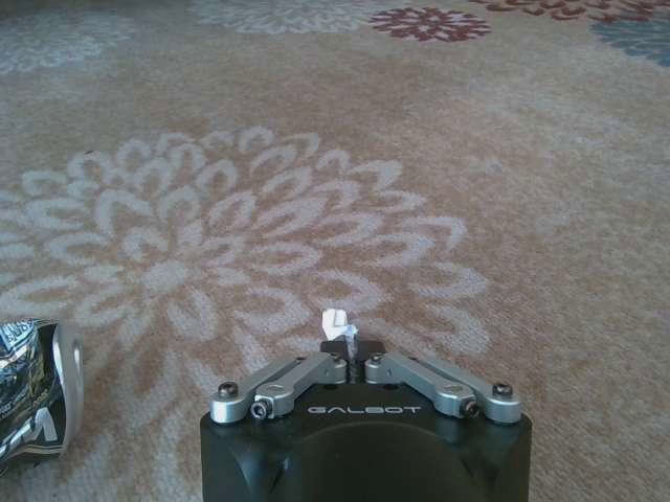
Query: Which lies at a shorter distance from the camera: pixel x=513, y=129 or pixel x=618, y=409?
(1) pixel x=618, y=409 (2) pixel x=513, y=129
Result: 1
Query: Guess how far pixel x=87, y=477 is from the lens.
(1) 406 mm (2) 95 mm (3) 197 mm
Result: 3
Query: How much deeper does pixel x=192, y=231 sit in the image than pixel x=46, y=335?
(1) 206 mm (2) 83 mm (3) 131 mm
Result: 3
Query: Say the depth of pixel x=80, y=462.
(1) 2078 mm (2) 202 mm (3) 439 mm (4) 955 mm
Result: 2
